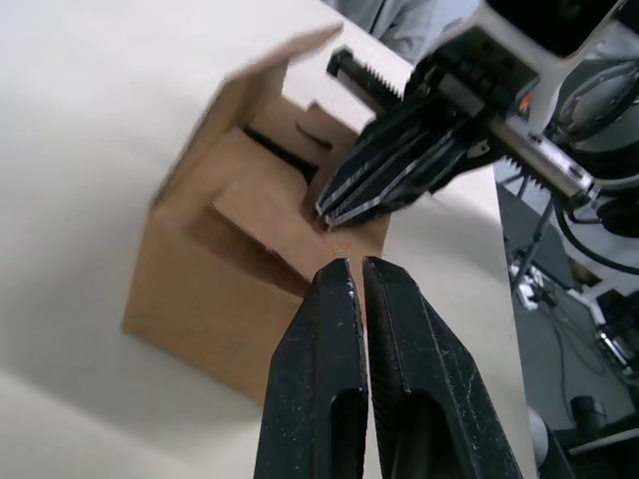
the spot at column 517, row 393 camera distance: 9.2 inches.
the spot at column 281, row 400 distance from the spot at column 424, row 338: 1.0 inches.
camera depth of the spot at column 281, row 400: 2.3 inches.
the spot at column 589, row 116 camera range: 9.1 inches.
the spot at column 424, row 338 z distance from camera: 2.5 inches.
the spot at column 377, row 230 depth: 5.7 inches.
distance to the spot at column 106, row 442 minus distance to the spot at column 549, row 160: -0.9 inches.
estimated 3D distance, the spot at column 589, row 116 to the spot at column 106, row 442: 11.2 inches.
